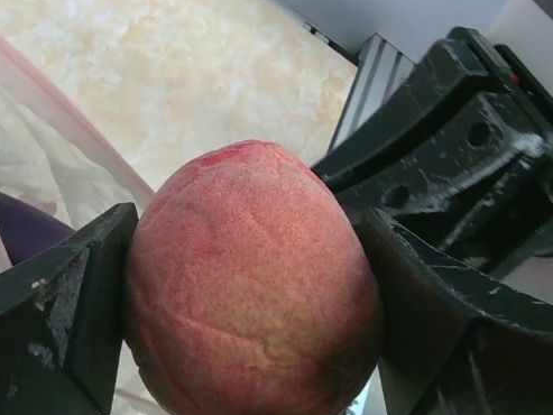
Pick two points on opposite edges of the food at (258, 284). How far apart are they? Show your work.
Real span ≈ 6.0 cm
Endpoints: (125, 284), (376, 284)
Apparent span = 376 - 125 = 251 px
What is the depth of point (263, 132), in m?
0.538
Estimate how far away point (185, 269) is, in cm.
10.6
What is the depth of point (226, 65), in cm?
54.6
